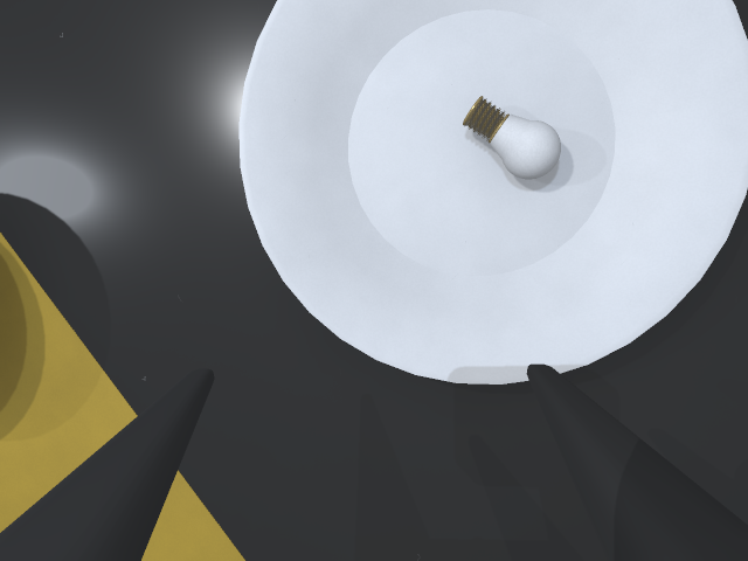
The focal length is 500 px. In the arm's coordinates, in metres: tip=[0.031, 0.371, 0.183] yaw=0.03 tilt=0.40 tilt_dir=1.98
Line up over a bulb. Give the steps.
Bulb: at (516, 139)
Going straight down, the gripper lands at: (409, 307)
Offset right in the image ≈ 0.042 m
Offset up in the image ≈ 0.067 m
Image right, in the arm's axes = (cos(yaw), sin(yaw)) = (cos(0.03), sin(0.03)) = (1.000, 0.030)
Image up, in the arm's axes = (-sin(yaw), cos(yaw)) = (-0.030, 1.000)
Move = offset right * image right + offset up * image up = 0.042 * (1.000, 0.030) + 0.067 * (-0.030, 1.000) = (0.040, 0.068) m
New position = tip + move = (0.031, 0.371) + (0.040, 0.068) = (0.071, 0.439) m
Distance to move = sqrt(0.040^2 + 0.068^2) = 0.079 m
Lined up to begin with (within 0.02 m)? 0.079 >= 0.02, so no
